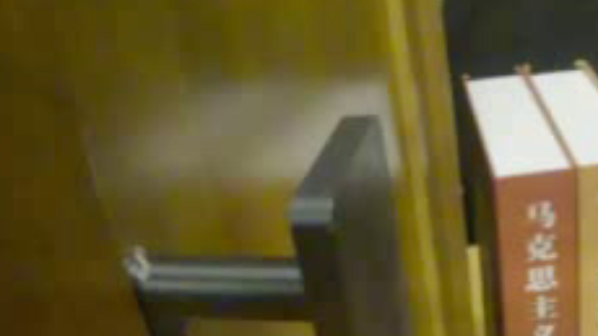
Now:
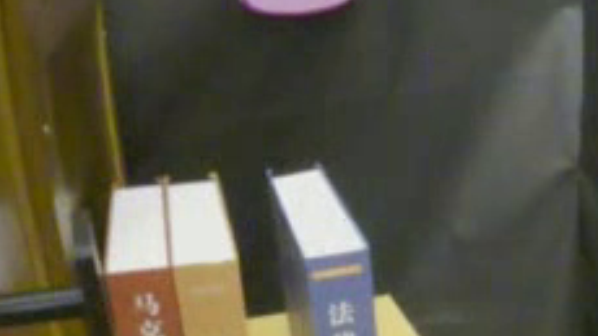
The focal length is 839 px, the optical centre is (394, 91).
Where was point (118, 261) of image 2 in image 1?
[507, 164]
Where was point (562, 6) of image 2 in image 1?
out of view
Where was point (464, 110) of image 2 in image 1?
out of view
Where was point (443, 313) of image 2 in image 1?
out of view
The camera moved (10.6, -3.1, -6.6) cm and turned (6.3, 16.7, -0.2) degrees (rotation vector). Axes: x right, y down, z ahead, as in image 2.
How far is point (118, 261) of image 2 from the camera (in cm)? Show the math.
Match in image 1: (507, 164)
Lens distortion: too large to triangulate
Depth ≈ 49.6 cm
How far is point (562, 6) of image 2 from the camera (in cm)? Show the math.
Match in image 1: out of view, so can't triangulate
Depth ≈ 118.6 cm
